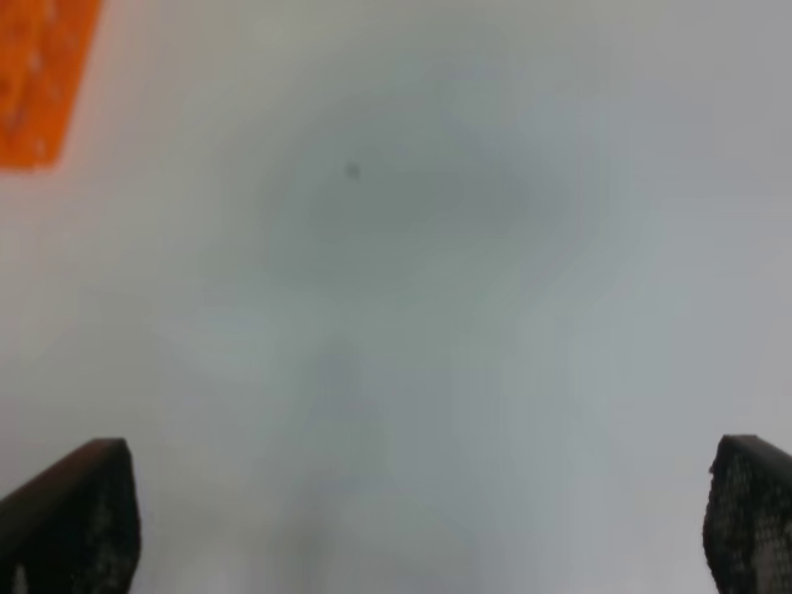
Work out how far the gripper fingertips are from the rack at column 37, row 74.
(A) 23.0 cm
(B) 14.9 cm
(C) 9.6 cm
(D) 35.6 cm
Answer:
(D) 35.6 cm
